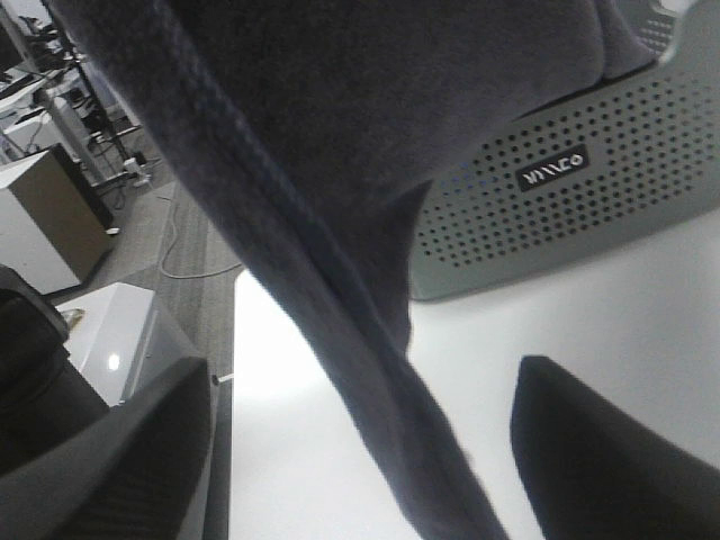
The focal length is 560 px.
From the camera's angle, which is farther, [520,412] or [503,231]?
[503,231]

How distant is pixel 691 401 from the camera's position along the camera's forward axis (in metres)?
0.352

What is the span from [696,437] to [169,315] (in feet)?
4.161

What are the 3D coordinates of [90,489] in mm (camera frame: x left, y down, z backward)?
(34, 30, -72)

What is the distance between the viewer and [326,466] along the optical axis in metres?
0.408

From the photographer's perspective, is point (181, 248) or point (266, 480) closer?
point (266, 480)

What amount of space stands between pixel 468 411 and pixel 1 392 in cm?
32.4

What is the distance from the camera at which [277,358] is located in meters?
0.525

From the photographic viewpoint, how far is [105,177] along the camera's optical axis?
3.444m

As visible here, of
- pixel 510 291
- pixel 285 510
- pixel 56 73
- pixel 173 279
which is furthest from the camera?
pixel 56 73

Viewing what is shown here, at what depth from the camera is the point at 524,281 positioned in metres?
0.495

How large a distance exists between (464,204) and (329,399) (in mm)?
194

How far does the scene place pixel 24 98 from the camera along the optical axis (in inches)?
119.44

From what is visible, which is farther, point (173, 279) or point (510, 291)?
point (173, 279)

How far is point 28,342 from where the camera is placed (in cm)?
39.3

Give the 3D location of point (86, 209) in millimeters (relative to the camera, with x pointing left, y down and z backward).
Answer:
(1357, -202, -2811)

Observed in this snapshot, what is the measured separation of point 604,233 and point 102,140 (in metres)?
3.683

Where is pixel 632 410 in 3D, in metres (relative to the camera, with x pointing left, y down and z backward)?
(-0.174, 0.102, -0.362)

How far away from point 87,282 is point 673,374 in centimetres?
265.8

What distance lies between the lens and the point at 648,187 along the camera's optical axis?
0.460 meters

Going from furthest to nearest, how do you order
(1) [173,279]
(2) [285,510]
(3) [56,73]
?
(3) [56,73]
(1) [173,279]
(2) [285,510]

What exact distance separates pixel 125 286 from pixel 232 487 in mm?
1014

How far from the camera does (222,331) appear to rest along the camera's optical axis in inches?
74.57
